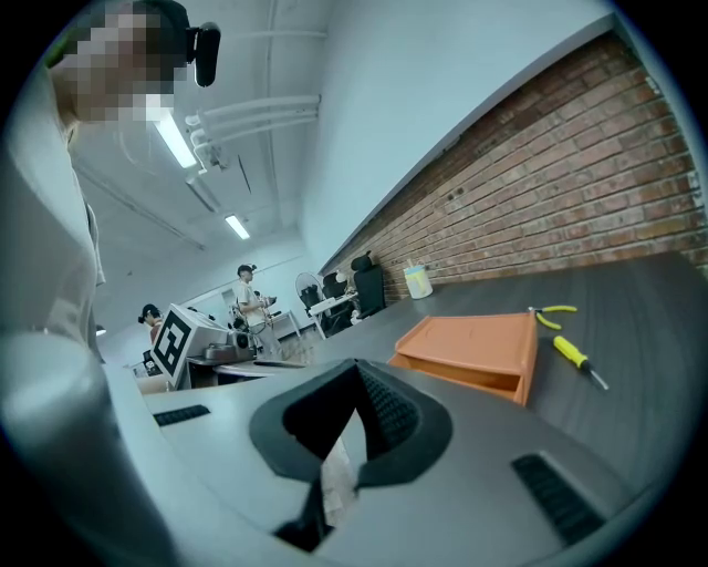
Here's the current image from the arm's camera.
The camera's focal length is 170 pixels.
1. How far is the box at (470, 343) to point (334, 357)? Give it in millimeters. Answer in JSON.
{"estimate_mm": 462}
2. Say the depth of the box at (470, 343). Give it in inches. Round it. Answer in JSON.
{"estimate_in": 9}
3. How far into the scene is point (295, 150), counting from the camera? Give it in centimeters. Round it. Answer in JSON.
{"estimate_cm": 198}
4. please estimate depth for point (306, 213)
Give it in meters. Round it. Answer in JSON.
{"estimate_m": 3.02}
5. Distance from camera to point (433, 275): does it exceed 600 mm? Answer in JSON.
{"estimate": true}
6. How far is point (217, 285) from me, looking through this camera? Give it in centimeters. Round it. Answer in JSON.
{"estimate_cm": 362}
